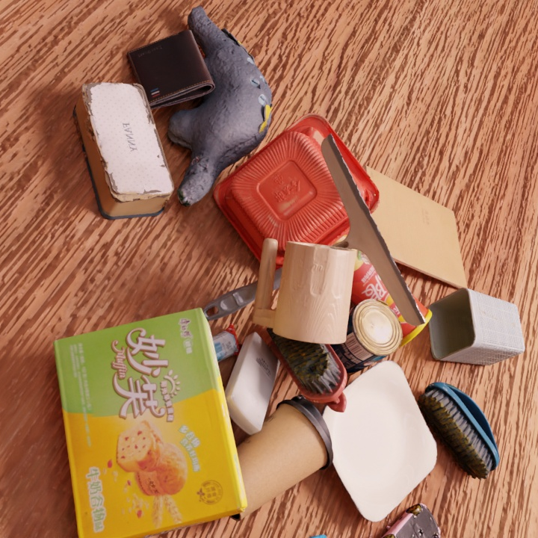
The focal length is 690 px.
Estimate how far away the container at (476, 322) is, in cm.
101.4
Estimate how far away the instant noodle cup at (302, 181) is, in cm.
88.5
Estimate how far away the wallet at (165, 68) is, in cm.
93.5
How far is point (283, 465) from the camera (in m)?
0.729
